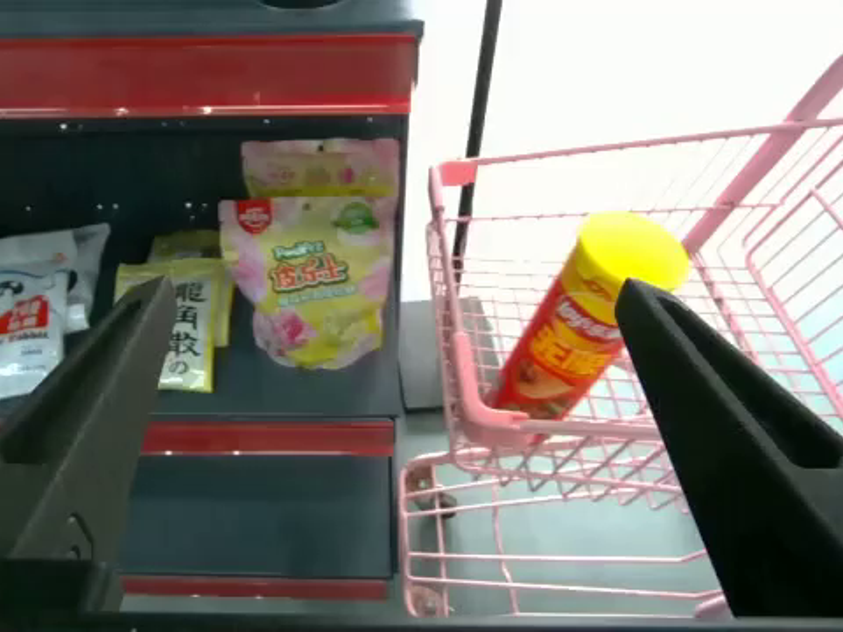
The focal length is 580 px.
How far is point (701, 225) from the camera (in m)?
0.664
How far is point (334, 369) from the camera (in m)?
0.667
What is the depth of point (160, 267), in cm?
74.4
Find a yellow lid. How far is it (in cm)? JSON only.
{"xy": [629, 248], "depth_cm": 35.3}
